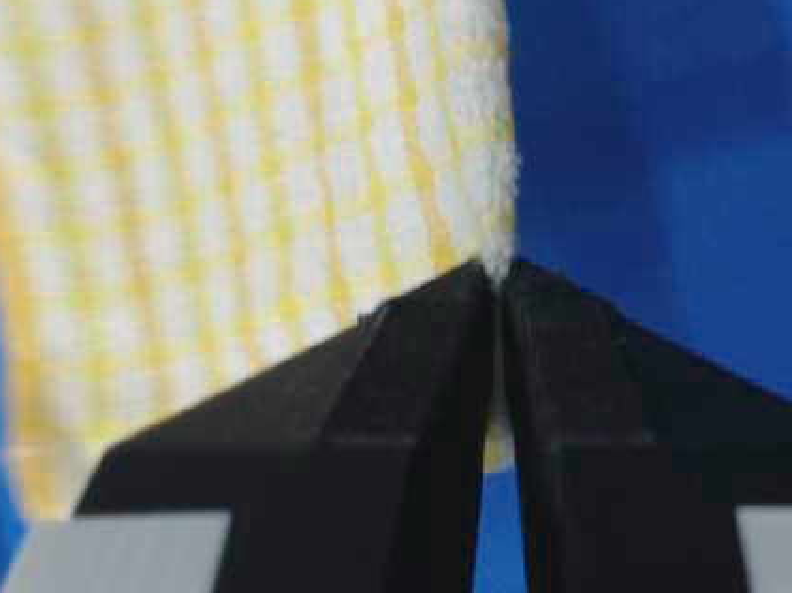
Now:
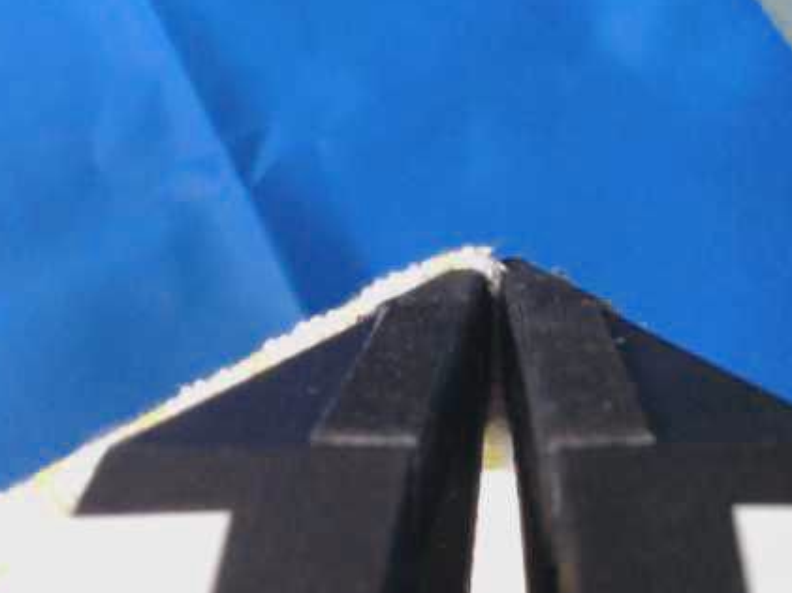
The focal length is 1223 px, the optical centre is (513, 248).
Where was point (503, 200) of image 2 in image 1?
out of view
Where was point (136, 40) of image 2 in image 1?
out of view
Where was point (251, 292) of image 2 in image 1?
out of view
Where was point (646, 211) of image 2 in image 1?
out of view
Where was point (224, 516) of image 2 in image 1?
on the gripper
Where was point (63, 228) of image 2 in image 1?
out of view
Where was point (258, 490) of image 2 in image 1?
on the gripper
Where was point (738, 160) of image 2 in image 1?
out of view
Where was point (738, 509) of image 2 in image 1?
on the gripper
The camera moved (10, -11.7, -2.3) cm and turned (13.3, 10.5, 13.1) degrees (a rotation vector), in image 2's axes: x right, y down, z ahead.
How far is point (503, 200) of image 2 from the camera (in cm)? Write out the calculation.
Match in image 1: out of view, so can't triangulate
Depth ≈ 32.0 cm
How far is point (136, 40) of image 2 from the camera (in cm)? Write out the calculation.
Match in image 1: out of view, so can't triangulate
Depth ≈ 33.6 cm
